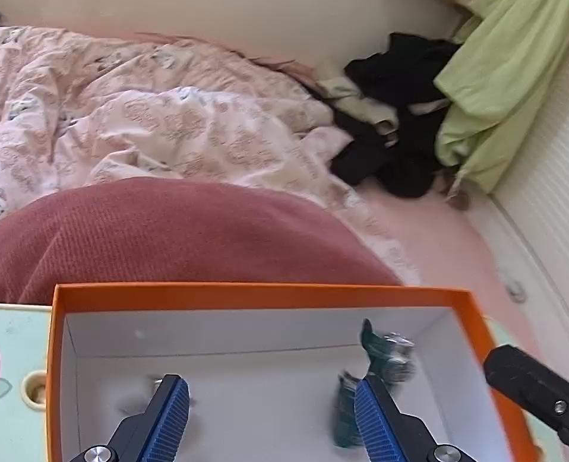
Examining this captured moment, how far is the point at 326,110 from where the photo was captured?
3.076 feet

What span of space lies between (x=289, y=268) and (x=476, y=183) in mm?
924

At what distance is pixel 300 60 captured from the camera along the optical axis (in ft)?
4.067

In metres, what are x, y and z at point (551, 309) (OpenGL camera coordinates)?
(0.687, -0.166, -0.739)

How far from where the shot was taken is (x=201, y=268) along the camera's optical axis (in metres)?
0.228

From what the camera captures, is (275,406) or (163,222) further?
(163,222)

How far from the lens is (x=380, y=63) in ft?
3.670

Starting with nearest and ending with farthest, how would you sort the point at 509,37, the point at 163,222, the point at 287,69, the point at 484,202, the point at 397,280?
the point at 163,222, the point at 397,280, the point at 509,37, the point at 484,202, the point at 287,69

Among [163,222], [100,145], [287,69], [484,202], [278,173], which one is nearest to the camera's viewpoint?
[163,222]

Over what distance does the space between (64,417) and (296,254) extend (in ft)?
0.643

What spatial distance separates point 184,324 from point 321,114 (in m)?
0.826

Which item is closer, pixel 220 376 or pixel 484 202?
pixel 220 376

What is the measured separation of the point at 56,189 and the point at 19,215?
229 millimetres

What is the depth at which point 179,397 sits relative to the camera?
98 millimetres

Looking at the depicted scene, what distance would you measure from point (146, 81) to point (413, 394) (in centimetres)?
79.5

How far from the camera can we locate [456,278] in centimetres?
74.9

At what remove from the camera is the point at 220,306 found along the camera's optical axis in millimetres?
158

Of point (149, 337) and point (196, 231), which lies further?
point (196, 231)

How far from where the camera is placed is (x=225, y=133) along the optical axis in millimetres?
526

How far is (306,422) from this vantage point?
7.20 inches

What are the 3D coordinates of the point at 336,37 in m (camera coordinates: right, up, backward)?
(0.190, 0.708, -1.189)

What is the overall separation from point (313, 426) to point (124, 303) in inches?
4.86

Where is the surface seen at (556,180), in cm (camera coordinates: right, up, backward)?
(72.9, 16.9, -78.5)
